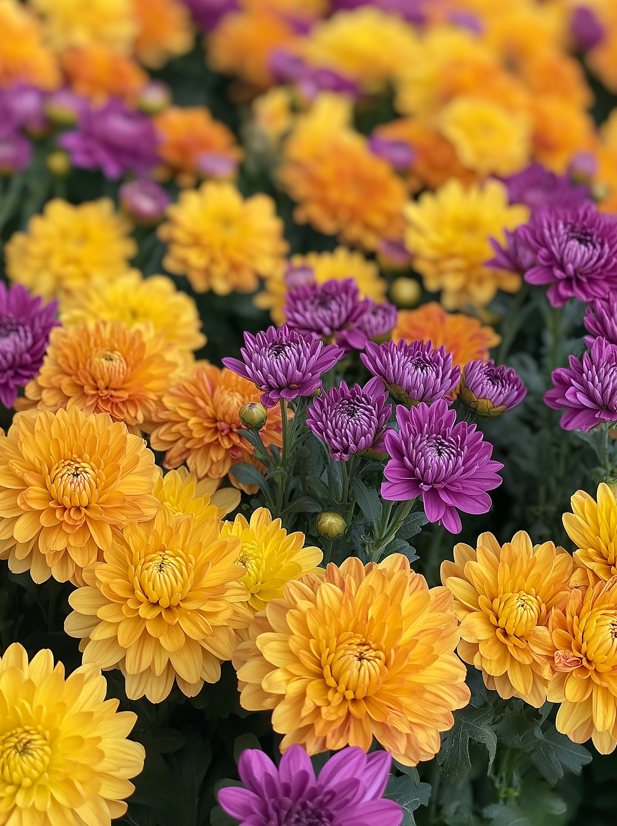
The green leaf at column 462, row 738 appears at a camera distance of 43.4 centimeters.
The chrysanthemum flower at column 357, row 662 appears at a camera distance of 39.6 centimeters.
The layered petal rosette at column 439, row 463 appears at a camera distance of 41.4 centimeters.
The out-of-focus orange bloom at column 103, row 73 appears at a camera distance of 83.9 centimeters.
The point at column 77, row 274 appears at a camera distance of 68.6 centimeters.
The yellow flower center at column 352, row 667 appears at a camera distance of 39.5 centimeters.
